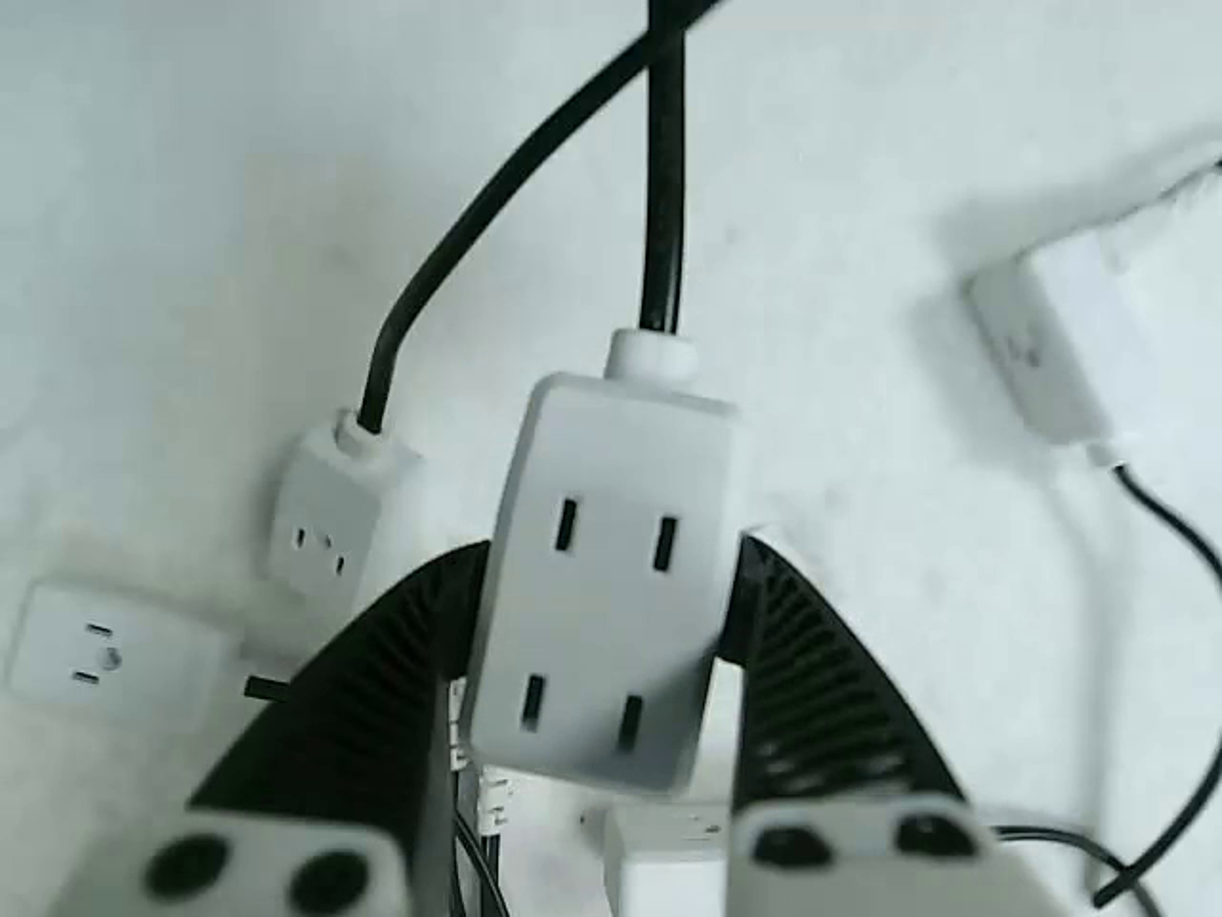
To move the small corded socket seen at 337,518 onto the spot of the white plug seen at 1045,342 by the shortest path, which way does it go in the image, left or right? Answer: right
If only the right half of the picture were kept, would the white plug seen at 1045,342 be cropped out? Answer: no
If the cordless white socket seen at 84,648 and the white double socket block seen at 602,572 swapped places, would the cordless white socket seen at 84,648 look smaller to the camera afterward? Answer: no
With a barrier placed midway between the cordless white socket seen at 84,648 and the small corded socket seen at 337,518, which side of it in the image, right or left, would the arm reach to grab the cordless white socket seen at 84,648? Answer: left
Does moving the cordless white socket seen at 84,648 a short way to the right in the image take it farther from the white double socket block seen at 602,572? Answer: no
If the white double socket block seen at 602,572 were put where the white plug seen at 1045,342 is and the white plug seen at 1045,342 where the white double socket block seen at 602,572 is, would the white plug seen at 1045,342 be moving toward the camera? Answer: yes
